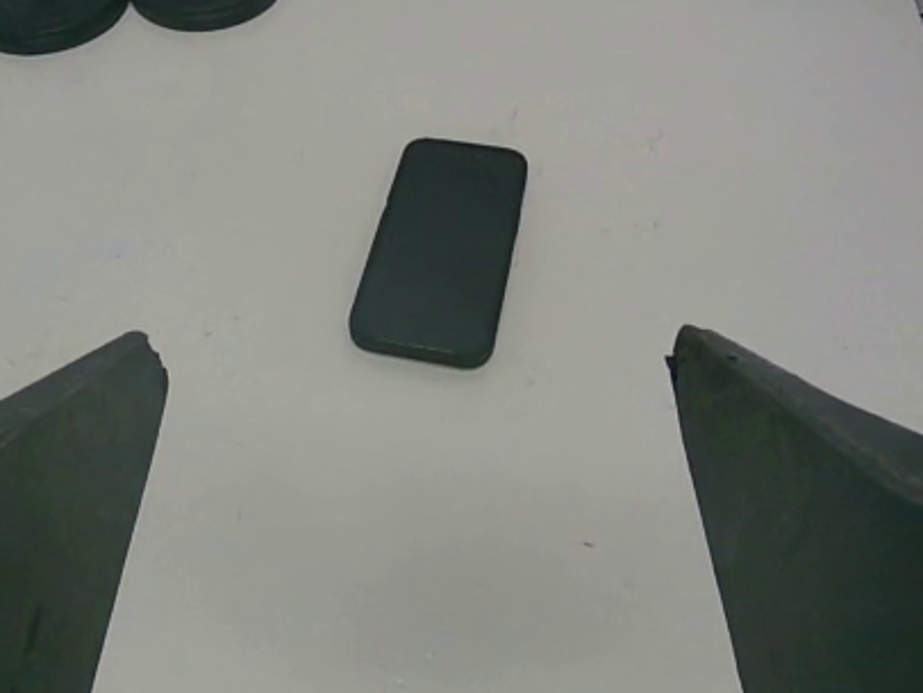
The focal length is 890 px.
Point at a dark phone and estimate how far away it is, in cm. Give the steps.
Pixel: (439, 251)
Opposite edges: (373, 236), (511, 265)
Size in the image = sqrt((511 - 373)^2 + (265 - 236)^2) = 141 px
Actual size: about 7.7 cm
Distance from the camera = focal length * actual size / size in the image = 890 * 7.7 / 141 = 48.6 cm
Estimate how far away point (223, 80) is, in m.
0.588
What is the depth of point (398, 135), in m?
0.555
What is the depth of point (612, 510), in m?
0.400
